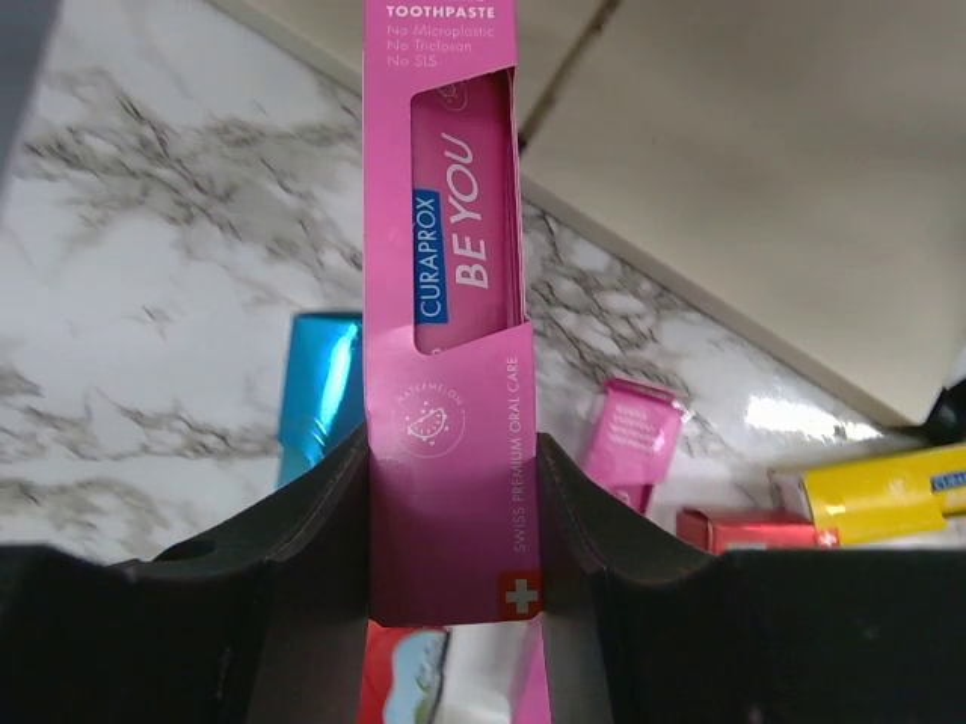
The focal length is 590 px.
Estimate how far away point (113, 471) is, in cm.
28.8
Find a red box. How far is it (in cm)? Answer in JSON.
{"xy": [716, 531], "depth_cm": 26.0}
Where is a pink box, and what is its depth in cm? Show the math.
Position in the image: (450, 388)
Endpoints: (364, 314), (524, 309)
Size in the image = √((524 - 364)² + (314 - 309)²) = 160 px
Physical size ≈ 3.5 cm
Depth = focal length × physical size / size in the image = 590 × 3.5 / 160 = 12.9 cm
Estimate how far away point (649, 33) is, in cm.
28.5
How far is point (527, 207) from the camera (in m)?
0.30
